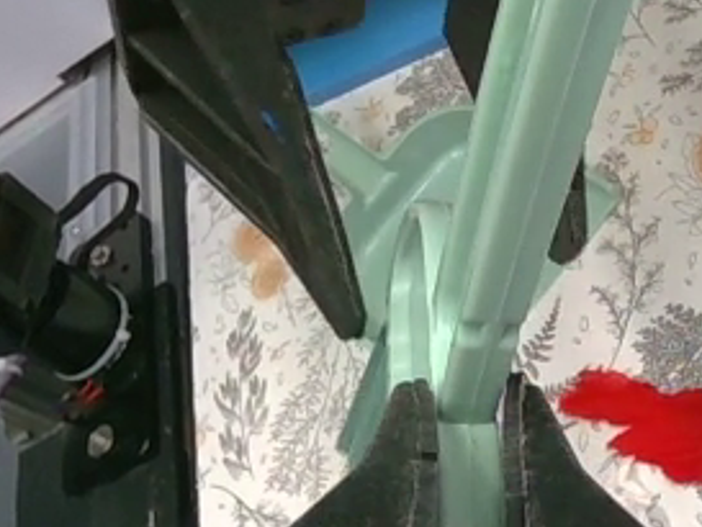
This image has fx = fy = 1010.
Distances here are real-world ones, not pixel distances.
Judging from the image, how far is the spot at pixel [19, 206] from the spot at pixel [263, 394]? Use a full sentence.
The spot at pixel [263, 394] lies at a distance from the spot at pixel [19, 206] of about 0.173m.
Judging from the image, how far is the spot at pixel [50, 26] from the spot at pixel [122, 479]? Use a full sentence.
The spot at pixel [122, 479] lies at a distance from the spot at pixel [50, 26] of about 0.419m.
Judging from the image, how far is the spot at pixel [495, 160] from the spot at pixel [610, 286]? Use a full sentence.
The spot at pixel [610, 286] lies at a distance from the spot at pixel [495, 160] of about 0.386m.
Range to the spot at pixel [263, 394]? Use a full sentence.
Relative to the camera, the spot at pixel [263, 394] sits at a depth of 0.579m.
What is the distance between the camera and the spot at pixel [19, 206]? Use a full sentence.
The distance from the camera to the spot at pixel [19, 206] is 0.596m.
Tell me how far into the scene the spot at pixel [610, 286] sits, measured from the camera. Use a full sentence.
The picture puts the spot at pixel [610, 286] at a depth of 0.478m.
